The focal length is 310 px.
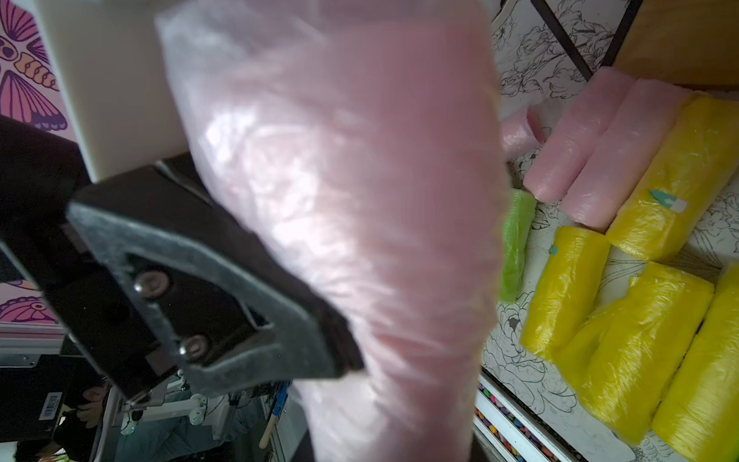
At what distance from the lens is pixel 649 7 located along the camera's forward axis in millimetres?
334

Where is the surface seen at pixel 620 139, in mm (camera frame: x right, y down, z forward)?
(255, -86, 300)

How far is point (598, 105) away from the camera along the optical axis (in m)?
0.326

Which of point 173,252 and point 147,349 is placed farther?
point 147,349

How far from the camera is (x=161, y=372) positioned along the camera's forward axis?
116mm

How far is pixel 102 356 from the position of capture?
105mm

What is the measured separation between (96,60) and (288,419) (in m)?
0.926

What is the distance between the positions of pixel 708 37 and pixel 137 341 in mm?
492

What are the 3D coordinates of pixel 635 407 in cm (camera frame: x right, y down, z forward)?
(22.9, 14.1, 24.7)

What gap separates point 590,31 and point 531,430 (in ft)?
1.557

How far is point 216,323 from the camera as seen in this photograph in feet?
0.310

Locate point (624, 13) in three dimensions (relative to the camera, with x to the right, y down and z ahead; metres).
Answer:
(0.301, -0.237, 0.353)

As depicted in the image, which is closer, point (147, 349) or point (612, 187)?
point (147, 349)

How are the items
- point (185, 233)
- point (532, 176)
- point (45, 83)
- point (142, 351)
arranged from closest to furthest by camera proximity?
point (185, 233)
point (142, 351)
point (532, 176)
point (45, 83)

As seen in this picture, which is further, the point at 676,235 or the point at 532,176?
the point at 532,176

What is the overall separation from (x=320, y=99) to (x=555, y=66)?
0.507 meters

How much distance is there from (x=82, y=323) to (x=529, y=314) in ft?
1.201

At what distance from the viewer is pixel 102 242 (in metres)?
0.079

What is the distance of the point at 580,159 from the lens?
33.9 cm

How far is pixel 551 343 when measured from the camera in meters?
0.310

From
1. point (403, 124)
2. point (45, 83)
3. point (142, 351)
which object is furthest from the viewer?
point (45, 83)

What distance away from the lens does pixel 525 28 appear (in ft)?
1.572

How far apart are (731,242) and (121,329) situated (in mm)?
426
